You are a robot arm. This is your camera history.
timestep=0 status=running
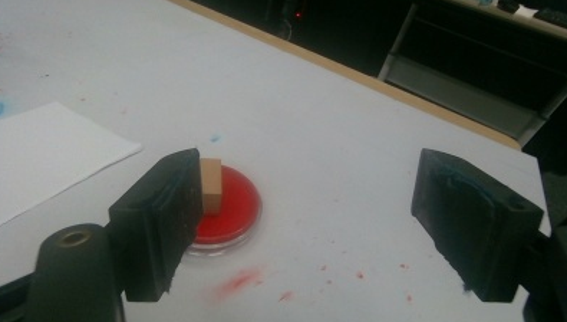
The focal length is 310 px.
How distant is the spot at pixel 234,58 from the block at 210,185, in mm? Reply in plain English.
About 305 millimeters apart.
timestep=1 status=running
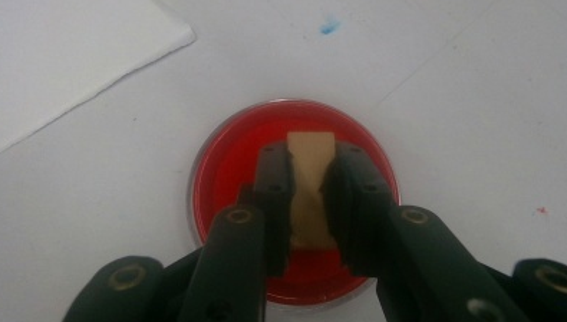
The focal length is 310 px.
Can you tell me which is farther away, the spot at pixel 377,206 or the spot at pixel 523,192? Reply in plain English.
The spot at pixel 523,192 sits farther back.
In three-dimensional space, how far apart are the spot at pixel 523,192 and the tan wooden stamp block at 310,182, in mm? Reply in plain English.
It's about 112 millimeters.
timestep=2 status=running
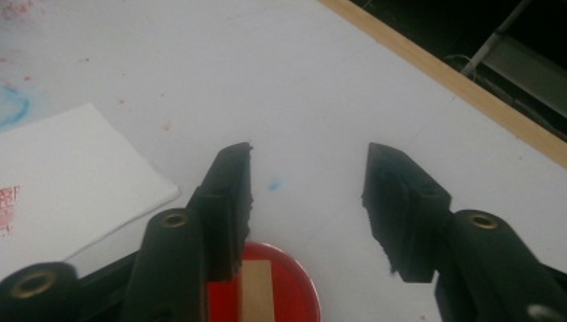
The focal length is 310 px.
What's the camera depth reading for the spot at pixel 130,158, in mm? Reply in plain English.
Depth: 218 millimeters.
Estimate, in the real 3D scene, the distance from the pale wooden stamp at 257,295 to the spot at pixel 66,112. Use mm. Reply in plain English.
That's roughly 196 millimeters.
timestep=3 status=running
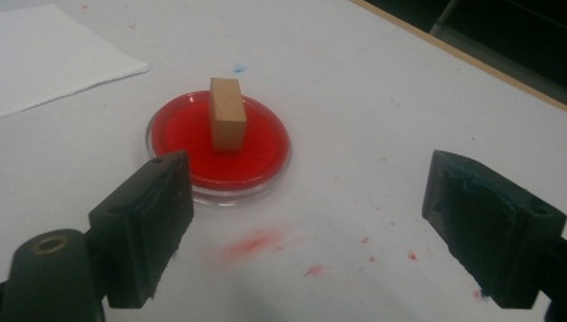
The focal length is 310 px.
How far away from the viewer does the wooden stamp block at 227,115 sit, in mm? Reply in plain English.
About 150 millimeters from the camera.
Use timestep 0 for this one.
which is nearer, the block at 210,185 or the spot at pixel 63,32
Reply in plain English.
The block at 210,185 is nearer.
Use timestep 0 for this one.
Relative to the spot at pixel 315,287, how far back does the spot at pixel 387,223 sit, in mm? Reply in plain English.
62 millimeters more distance.
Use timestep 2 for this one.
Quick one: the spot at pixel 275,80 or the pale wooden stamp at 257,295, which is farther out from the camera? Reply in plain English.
The spot at pixel 275,80 is more distant.
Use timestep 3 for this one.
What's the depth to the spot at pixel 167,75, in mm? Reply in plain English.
Roughly 221 millimeters.
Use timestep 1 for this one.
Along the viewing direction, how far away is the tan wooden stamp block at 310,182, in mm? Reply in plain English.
Approximately 93 millimeters.
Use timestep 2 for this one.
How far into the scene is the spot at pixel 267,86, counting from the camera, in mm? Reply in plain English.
Somewhere near 300 millimeters.
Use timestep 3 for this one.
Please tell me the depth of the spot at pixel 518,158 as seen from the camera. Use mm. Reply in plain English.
It's 269 millimeters away.
